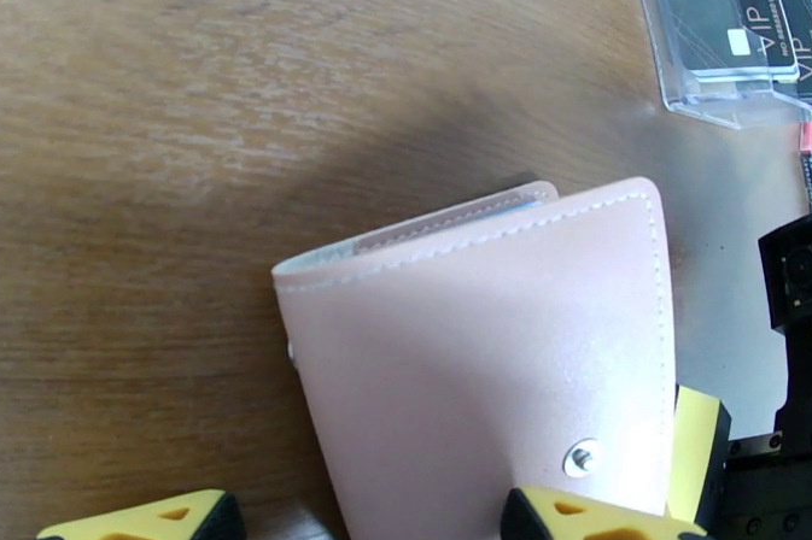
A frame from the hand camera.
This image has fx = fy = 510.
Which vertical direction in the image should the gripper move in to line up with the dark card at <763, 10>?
up
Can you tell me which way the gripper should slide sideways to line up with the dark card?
right
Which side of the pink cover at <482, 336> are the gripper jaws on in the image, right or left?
left
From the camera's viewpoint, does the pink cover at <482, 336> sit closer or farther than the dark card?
closer
